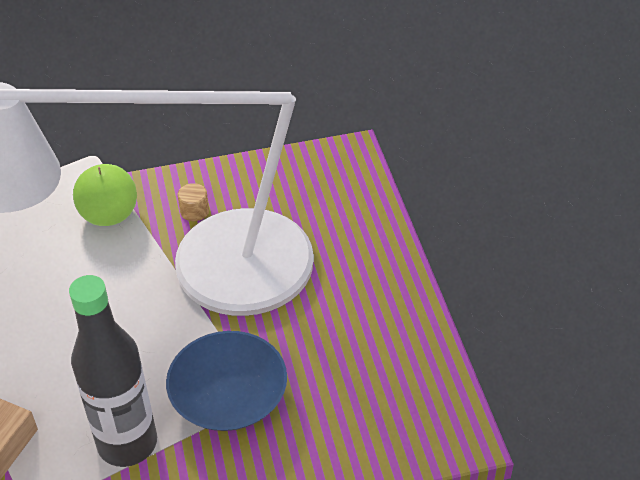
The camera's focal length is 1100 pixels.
Measure how far the cylinder @ column 193, row 202 and the bottle @ column 110, row 378 are from each other. Reply in plain English.
The distance separating the cylinder @ column 193, row 202 and the bottle @ column 110, row 378 is roughly 0.35 m.

Measure how far point column 143, row 164 and the bowl @ column 226, row 380 are from each other. Reply in plain English.
The distance separating point column 143, row 164 and the bowl @ column 226, row 380 is roughly 1.45 m.

Measure how far point column 165, row 158 and point column 334, row 142 are from each other. Reply in plain English.
The distance separating point column 165, row 158 and point column 334, row 142 is roughly 1.20 m.

Measure how far point column 560, row 149 and point column 114, row 389 are from each other. Reply in plain English.
The distance separating point column 560, row 149 and point column 114, row 389 is roughly 1.75 m.

Measure how far point column 269, row 368 and point column 60, row 147 are from each other. Reply in plain English.
The distance separating point column 269, row 368 and point column 60, row 147 is roughly 1.57 m.

